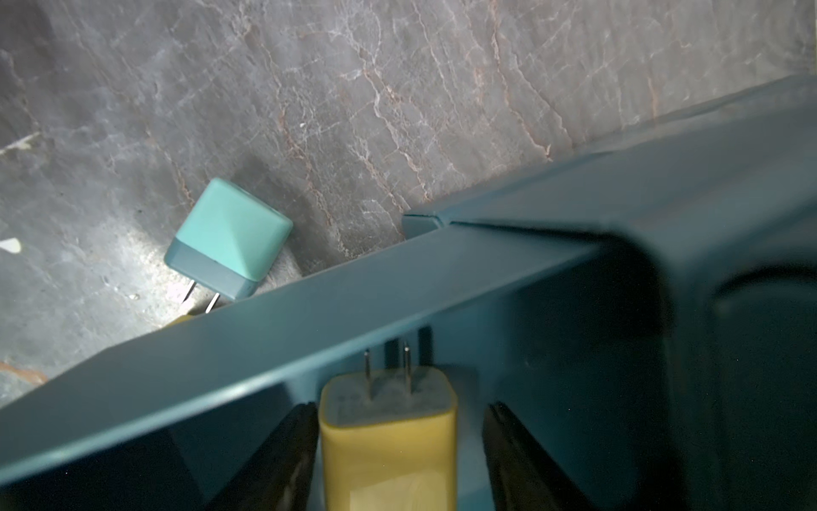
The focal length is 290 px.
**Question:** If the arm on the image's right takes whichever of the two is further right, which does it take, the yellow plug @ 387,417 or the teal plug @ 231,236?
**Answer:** The yellow plug

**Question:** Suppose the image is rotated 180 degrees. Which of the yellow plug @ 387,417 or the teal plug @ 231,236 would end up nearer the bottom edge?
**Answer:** The teal plug

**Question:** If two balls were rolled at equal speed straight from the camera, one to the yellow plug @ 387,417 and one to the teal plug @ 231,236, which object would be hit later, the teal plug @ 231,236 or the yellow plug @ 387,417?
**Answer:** The teal plug

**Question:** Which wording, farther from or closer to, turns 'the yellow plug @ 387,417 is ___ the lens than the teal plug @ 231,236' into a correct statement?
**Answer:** Closer to

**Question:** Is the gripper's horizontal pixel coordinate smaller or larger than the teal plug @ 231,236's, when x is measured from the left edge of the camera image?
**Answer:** Larger

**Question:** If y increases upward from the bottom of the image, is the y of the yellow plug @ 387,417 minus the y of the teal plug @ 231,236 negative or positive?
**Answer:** Negative

